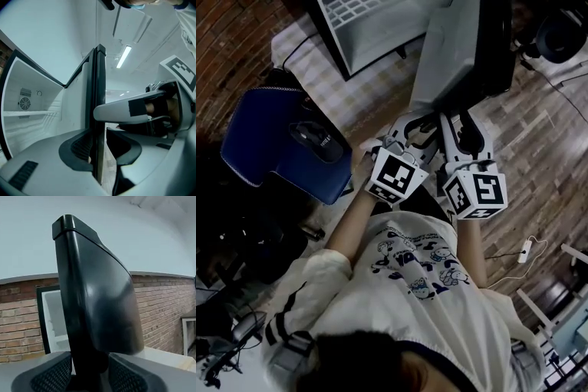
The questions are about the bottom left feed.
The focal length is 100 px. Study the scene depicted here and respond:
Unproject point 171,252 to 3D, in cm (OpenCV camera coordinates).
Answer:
(127.3, -73.5, 150.0)

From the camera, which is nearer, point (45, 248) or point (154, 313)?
point (45, 248)

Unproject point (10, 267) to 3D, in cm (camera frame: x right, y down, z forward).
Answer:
(-62.7, -21.2, 56.1)

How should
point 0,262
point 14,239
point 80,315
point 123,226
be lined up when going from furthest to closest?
point 123,226
point 14,239
point 0,262
point 80,315

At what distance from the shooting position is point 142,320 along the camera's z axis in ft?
3.393

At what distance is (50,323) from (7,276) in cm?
52.9

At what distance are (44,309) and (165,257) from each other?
1.703 m

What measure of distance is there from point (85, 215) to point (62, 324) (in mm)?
1111

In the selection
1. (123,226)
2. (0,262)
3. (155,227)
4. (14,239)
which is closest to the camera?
(0,262)

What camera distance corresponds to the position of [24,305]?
26.00 inches

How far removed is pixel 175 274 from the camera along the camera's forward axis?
1.377 m

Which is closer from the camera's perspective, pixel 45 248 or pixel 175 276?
pixel 45 248

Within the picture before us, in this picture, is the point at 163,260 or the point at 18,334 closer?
the point at 18,334

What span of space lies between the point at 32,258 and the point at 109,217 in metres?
1.010

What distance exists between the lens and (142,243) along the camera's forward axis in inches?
46.67

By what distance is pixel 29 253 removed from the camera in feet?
2.090

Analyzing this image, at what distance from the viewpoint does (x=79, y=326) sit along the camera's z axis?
9.7cm

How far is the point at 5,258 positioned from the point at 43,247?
306mm

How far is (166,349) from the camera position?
1112 mm

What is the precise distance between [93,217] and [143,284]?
3.136 feet

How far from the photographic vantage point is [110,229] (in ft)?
3.348

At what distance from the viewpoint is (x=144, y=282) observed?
1184 millimetres

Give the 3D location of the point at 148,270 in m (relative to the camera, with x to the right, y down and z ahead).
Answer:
(0.589, -0.280, 1.102)
